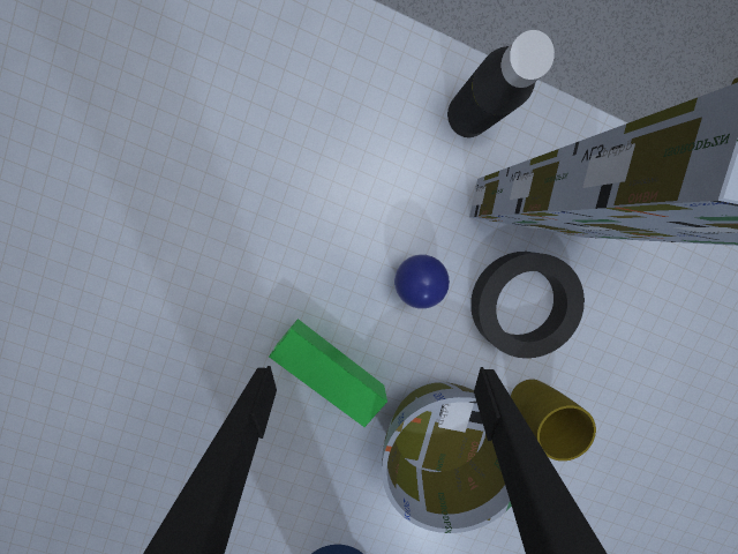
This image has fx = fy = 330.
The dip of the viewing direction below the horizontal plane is 81°.
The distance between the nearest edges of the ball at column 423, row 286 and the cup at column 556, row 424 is 144 millimeters.
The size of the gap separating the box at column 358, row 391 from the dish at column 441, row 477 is 16 millimeters.
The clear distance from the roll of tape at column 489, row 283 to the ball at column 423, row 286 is 38 millimeters.
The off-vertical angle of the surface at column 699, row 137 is 0°.
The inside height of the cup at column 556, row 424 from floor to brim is 62 millimeters.
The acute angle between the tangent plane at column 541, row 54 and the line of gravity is 90°.
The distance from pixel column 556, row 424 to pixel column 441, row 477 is 143 millimeters.
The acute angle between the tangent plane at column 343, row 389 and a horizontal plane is 0°.
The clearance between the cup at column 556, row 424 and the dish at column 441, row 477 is 8 millimeters.
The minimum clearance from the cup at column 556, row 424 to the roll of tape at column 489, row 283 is 34 millimeters.
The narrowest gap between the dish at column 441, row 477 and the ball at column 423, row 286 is 83 millimeters.
